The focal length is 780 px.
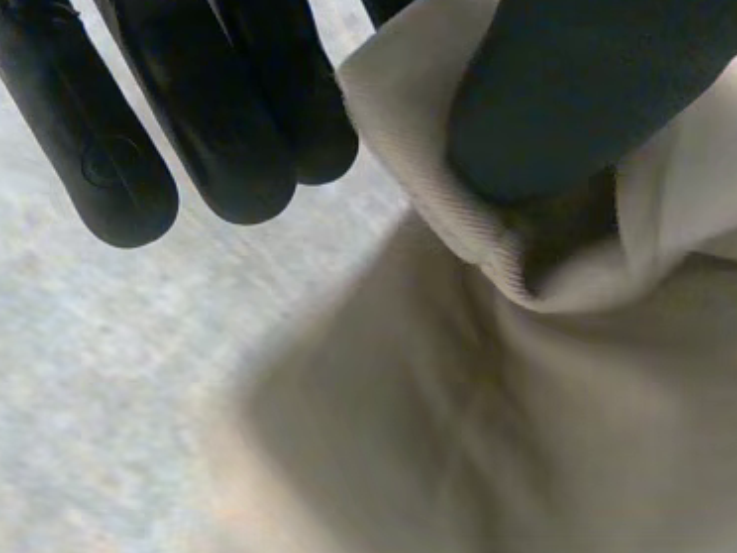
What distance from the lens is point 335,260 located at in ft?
2.46

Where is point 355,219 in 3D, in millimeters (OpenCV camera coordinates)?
(-13, -57, 761)

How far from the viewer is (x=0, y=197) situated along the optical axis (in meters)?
0.65

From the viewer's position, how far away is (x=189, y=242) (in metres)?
0.70

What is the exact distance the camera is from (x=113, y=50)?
68.5 centimetres

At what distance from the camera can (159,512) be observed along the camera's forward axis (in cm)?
68.2

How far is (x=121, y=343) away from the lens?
2.223ft

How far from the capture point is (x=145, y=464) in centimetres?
68.0

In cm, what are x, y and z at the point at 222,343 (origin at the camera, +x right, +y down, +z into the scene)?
(-13.3, 6.1, 70.9)

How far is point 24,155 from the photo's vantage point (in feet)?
2.15

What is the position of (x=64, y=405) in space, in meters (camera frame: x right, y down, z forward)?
(-0.259, 0.109, 0.658)

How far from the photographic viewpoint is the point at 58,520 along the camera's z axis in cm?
65.3
